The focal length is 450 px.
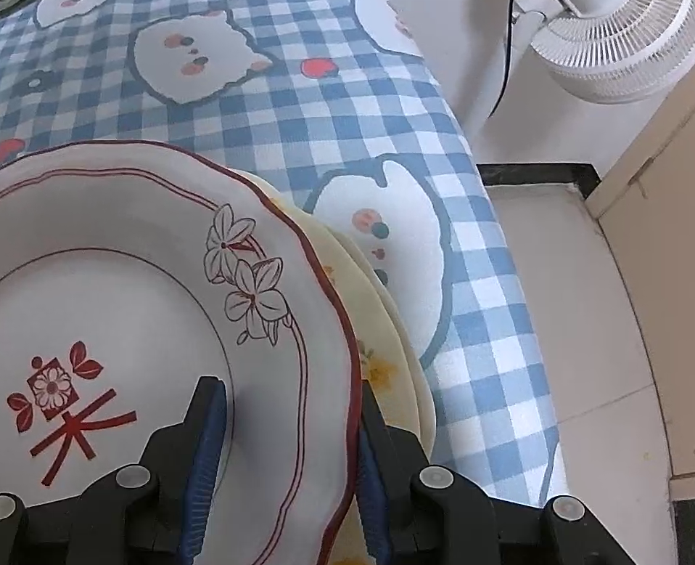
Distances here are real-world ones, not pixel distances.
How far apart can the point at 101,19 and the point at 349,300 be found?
0.948 feet

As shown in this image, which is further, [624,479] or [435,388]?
[624,479]

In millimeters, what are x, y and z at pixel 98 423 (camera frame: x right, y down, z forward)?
(-75, 44, 117)

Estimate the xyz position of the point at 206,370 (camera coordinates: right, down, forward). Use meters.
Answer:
(-0.041, 0.026, 0.126)

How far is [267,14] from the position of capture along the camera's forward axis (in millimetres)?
266

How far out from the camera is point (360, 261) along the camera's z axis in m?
0.157

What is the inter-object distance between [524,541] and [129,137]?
0.238 m

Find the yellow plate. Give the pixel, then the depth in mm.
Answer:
[380,362], 134 mm

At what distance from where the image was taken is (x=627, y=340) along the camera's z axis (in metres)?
1.036

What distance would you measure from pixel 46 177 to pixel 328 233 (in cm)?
10.1

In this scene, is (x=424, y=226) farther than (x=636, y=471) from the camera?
No

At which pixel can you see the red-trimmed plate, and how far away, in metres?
[97, 362], 0.126 metres

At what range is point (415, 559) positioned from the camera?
0.067 metres

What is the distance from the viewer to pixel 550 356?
993 millimetres

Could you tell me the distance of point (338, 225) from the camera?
0.657 ft

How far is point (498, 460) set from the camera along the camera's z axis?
167 millimetres

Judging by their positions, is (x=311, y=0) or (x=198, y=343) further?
(x=311, y=0)

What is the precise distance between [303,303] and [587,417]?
1068 millimetres

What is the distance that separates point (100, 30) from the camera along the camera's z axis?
0.246 metres
